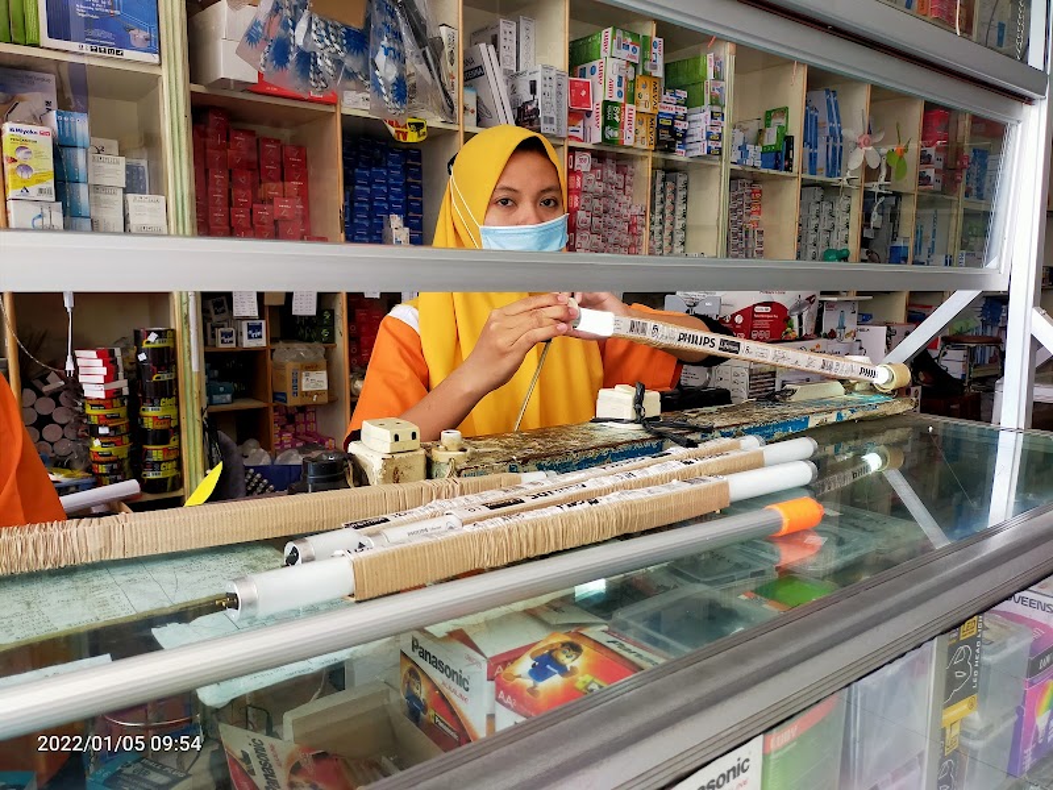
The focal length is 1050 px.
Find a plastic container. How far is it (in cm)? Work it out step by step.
Location: (687, 619)
Endpoints: (611, 627), (774, 612)
Size in the image = √((774 - 611)² + (627 - 612)²) = 164 px
Actual size ≈ 14.7 cm
Distance from the camera = focal length · actual size / size in the image = 1050 · 14.7 / 164 = 94.1 cm
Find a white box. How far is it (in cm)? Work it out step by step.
Location: (466, 670)
Endpoints: (419, 724), (523, 612)
Size in the image = √((523 - 419)² + (724 - 612)²) = 153 px
Actual size ≈ 12.6 cm
Distance from the camera = focal length · actual size / size in the image = 1050 · 12.6 / 153 = 86.5 cm
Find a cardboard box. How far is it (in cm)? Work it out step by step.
Location: (565, 672)
Endpoints: (498, 698), (642, 648)
Size in the image = √((642 - 498)² + (698 - 648)²) = 152 px
Actual size ≈ 12.6 cm
Distance from the camera = focal length · actual size / size in the image = 1050 · 12.6 / 152 = 87.0 cm
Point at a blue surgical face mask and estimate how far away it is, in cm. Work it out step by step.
Location: (519, 233)
Endpoints: (461, 220), (566, 244)
Size in the image = √((566 - 461)² + (244 - 220)²) = 108 px
Actual size ≈ 19.2 cm
Distance from the camera = focal length · actual size / size in the image = 1050 · 19.2 / 108 = 186.7 cm
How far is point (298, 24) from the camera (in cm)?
110.7
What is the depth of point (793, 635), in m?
0.928
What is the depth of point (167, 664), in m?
0.771
